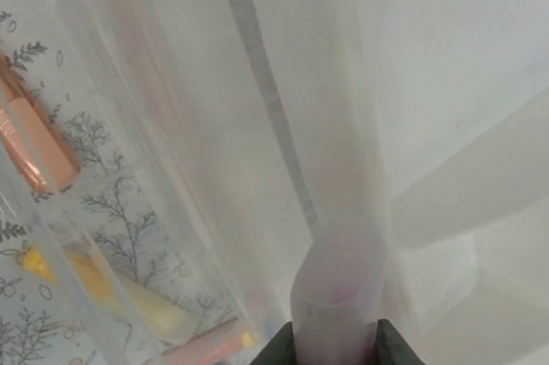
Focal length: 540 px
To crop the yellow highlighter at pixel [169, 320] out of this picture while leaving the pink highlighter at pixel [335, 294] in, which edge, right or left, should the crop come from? left
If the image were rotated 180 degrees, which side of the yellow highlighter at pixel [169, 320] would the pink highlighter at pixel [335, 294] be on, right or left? left
